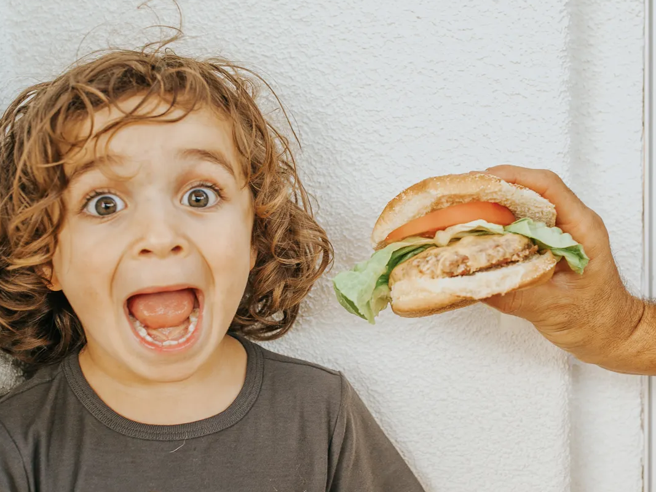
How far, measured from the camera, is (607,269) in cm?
83

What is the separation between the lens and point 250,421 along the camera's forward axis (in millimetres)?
865

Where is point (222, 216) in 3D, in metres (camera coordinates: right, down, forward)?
(-0.11, -0.03, 0.79)

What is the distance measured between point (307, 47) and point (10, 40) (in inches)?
15.4

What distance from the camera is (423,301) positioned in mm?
712

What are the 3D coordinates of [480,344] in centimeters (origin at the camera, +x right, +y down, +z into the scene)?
(21, 13, 99)

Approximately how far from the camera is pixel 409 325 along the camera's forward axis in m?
0.99

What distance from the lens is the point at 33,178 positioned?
0.78 metres

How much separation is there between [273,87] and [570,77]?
0.39 meters

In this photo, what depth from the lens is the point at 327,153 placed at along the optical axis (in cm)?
97

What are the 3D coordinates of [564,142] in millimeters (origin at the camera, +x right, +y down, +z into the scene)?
(305, -133, 936)

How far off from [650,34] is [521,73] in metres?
0.19

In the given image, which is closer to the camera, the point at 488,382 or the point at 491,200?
the point at 491,200

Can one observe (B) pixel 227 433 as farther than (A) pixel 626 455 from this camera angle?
No

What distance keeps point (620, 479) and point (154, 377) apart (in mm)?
682

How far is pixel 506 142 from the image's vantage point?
0.94 meters

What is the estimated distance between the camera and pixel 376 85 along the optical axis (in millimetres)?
948

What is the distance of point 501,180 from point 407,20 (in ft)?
0.95

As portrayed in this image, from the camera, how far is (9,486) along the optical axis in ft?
2.65

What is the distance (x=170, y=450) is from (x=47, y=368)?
7.9 inches
